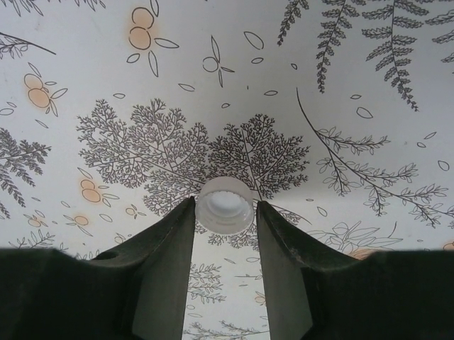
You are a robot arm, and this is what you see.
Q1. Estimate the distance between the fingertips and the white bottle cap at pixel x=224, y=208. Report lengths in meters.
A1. 0.003 meters, roughly.

